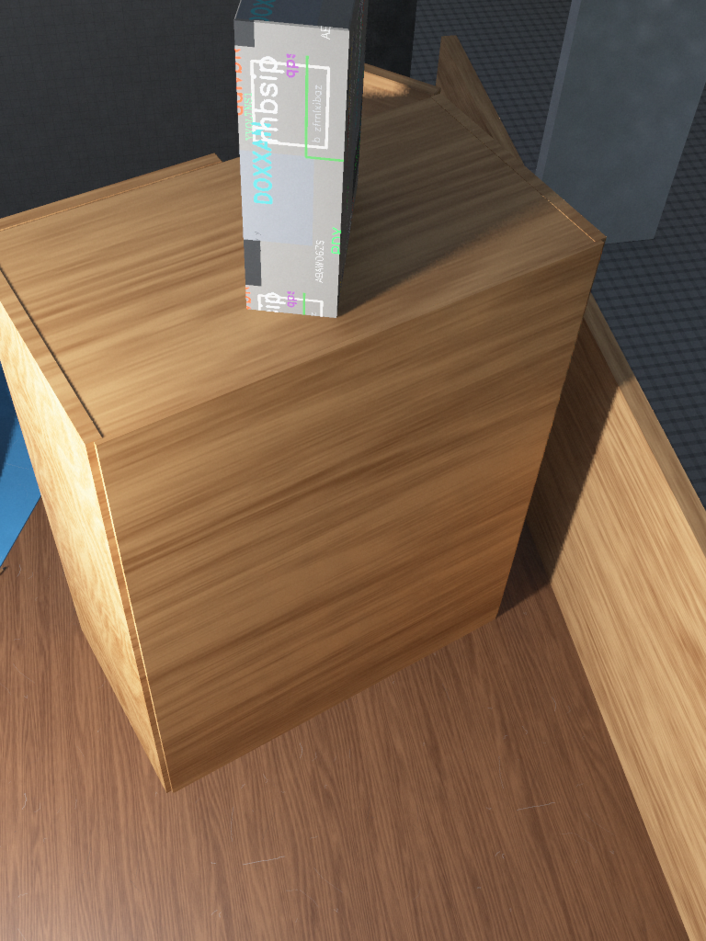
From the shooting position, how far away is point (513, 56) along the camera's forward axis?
337.1 centimetres

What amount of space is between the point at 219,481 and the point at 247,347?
0.324 feet

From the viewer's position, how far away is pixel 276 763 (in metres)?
1.086

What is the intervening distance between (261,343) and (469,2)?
3.273 m

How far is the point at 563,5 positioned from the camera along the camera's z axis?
3595mm

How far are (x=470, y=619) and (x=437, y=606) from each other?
0.090m

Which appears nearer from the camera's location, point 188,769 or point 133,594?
point 133,594

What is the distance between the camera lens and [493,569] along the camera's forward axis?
110.3cm

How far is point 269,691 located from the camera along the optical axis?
101.7 cm

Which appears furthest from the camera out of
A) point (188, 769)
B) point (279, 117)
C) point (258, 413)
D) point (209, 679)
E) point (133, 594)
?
point (188, 769)

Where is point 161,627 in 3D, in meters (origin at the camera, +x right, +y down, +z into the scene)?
(-0.150, 0.123, 0.828)

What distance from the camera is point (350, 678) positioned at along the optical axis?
1101mm

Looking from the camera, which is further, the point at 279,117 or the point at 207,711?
the point at 207,711

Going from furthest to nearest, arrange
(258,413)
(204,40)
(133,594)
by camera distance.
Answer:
(204,40) > (133,594) > (258,413)

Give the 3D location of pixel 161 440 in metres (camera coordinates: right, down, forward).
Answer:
(-0.122, -0.019, 0.672)

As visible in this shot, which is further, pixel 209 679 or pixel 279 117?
pixel 209 679

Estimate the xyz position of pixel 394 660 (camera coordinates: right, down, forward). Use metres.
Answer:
(0.045, 0.203, 1.131)

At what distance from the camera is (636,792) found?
107.2 cm

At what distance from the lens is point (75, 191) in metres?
1.639

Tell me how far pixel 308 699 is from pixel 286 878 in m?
0.172

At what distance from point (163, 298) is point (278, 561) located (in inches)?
9.49

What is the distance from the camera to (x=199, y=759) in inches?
40.86

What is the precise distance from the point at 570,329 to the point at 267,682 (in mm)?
432
